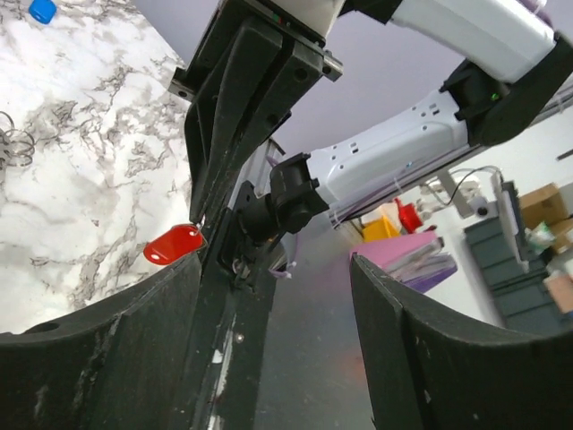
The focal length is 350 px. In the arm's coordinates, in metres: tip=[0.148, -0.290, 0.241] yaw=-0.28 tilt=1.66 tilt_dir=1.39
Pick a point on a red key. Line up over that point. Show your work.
Red key: pixel (175, 244)
Where the gripper would land: (41, 398)
Offset right in the picture: about -0.004 m
Offset up in the picture: about 0.064 m
Picture right, in the arm's axes = (cos(yaw), sin(yaw)) = (cos(-0.28), sin(-0.28)) = (0.961, -0.276)
Picture up, in the arm's axes = (-sin(yaw), cos(yaw)) = (0.276, 0.961)
Move = offset right * picture right + offset up * picture up = -0.004 * (0.961, -0.276) + 0.064 * (0.276, 0.961) = (0.014, 0.063) m
Target = tip + move = (0.148, -0.290) + (0.014, 0.063) = (0.162, -0.227) m
Length of the move = sqrt(0.014^2 + 0.063^2) = 0.065 m
Lined up to begin with (within 0.02 m)? 0.065 >= 0.02, so no
